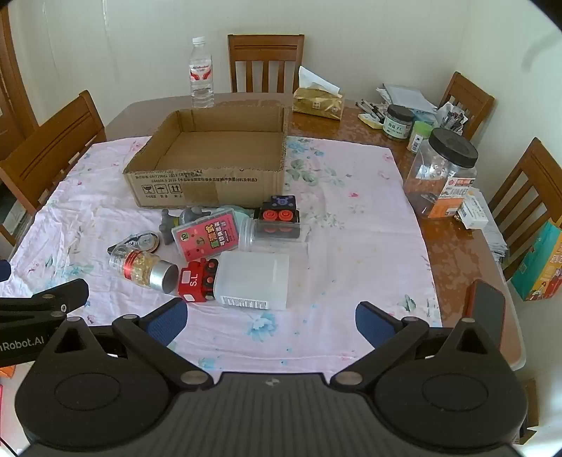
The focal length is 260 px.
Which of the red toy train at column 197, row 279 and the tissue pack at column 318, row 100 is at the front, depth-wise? The red toy train is nearer the lens.
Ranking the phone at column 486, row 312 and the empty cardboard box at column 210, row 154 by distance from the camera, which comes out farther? The more distant is the empty cardboard box.
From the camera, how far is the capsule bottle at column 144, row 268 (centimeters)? The depth is 29.7 centimeters.
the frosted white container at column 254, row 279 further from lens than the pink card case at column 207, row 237 no
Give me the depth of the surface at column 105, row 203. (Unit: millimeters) Depth: 418 millimeters.
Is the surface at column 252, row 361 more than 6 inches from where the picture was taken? yes
